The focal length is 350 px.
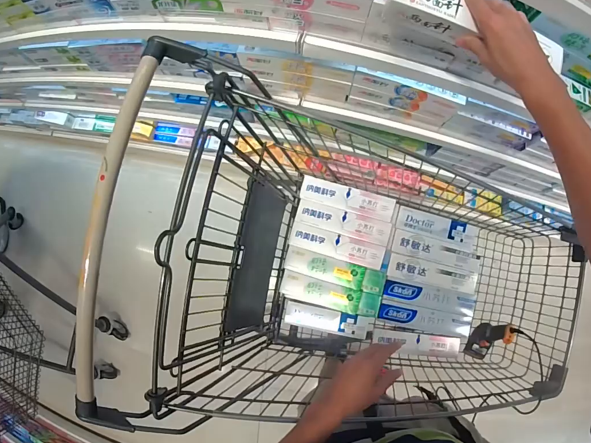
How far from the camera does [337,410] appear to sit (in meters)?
0.41

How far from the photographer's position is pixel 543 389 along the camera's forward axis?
50.8 cm

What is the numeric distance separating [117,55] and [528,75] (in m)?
0.82

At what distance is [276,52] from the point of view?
23.57 inches

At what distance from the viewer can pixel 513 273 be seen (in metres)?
0.81

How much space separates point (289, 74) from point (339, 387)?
0.58 m

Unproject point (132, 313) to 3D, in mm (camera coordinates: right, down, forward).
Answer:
(-806, 422, 1523)

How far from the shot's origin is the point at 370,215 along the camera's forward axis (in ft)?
2.65

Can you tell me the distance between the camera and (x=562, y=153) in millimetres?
254

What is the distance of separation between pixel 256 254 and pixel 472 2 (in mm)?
548

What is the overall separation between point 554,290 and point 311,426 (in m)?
0.61

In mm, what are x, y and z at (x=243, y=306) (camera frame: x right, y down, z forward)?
(-101, 156, 638)

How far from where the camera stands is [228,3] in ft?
1.54

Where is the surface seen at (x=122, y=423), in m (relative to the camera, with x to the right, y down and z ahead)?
(-0.254, 0.263, 0.381)

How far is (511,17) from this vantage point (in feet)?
0.89

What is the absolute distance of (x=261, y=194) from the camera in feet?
2.09

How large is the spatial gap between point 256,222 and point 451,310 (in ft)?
1.73
